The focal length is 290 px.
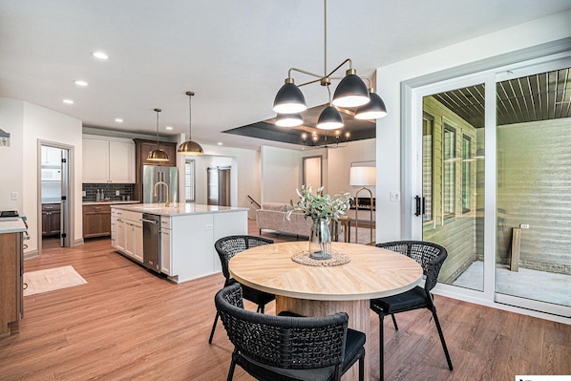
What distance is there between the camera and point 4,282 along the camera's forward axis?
2300 mm

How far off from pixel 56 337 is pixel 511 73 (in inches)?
178

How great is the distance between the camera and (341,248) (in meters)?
2.17

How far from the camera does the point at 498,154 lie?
9.26 feet

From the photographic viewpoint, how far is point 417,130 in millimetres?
3239

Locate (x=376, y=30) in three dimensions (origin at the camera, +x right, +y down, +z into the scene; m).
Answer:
(0.80, -1.40, 2.58)

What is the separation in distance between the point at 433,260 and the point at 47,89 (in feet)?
16.7

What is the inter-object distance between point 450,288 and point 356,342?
2237mm

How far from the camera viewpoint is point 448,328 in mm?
2450

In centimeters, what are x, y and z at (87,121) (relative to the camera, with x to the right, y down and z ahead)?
(-410, -142, 595)

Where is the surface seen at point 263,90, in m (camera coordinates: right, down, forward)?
(-0.32, -1.42, 4.14)

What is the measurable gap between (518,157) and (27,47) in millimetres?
4796

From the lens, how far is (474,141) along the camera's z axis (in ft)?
9.73

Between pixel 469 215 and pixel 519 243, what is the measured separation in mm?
470

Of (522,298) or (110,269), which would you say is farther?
(110,269)

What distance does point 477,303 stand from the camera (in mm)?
2897

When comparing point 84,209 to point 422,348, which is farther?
point 84,209

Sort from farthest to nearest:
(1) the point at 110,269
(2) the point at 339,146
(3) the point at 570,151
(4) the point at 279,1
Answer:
(2) the point at 339,146 → (1) the point at 110,269 → (3) the point at 570,151 → (4) the point at 279,1

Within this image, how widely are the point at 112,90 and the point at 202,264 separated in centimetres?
274

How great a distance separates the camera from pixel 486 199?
2840mm

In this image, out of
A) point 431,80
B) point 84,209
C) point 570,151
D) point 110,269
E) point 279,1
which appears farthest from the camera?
point 84,209

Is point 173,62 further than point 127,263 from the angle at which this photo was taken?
No

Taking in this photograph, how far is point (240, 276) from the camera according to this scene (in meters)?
1.49
